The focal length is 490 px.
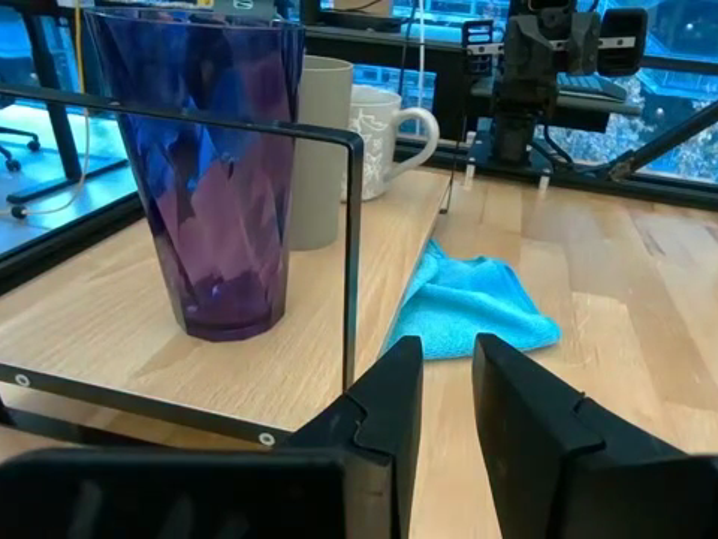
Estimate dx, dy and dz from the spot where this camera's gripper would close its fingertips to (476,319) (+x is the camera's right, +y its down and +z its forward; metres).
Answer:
(0.067, 0.017, 0.245)

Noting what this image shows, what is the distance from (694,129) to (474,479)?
60.1 centimetres

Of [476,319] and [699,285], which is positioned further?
[699,285]

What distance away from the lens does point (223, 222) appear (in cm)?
23.4

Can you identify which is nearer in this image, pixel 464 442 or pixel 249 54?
pixel 249 54

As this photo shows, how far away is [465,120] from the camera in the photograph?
1.049 m

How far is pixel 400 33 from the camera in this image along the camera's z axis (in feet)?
3.482

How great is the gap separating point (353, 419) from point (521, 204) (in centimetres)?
59.3

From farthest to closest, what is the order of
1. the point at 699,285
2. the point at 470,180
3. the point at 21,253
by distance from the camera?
1. the point at 470,180
2. the point at 699,285
3. the point at 21,253

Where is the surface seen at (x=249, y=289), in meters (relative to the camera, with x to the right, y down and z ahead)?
(-0.057, 0.011, 0.262)

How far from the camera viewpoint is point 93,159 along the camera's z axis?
3.158 m

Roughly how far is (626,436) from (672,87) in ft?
10.951

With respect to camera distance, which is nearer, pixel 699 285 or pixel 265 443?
pixel 265 443

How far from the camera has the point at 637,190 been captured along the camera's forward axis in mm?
651

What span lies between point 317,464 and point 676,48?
338.5cm

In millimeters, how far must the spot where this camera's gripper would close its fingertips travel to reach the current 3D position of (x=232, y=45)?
154

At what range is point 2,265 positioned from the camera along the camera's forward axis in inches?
15.64

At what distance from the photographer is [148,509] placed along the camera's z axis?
37mm

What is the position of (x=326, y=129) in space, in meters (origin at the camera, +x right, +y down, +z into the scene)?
(-0.010, -0.044, 0.154)

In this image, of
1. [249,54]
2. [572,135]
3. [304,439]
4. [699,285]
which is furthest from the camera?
[572,135]

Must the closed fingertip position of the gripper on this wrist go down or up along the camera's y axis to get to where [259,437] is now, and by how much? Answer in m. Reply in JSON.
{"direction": "down", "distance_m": 0.056}

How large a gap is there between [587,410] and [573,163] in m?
0.713

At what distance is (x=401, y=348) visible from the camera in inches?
3.75

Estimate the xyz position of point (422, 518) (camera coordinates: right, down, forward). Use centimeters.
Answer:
(3.1, 12.2, 23.3)

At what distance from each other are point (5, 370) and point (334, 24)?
105.9 cm

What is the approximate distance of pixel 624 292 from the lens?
0.427m

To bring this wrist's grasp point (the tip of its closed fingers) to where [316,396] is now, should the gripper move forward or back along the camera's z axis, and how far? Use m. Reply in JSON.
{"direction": "forward", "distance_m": 0.133}
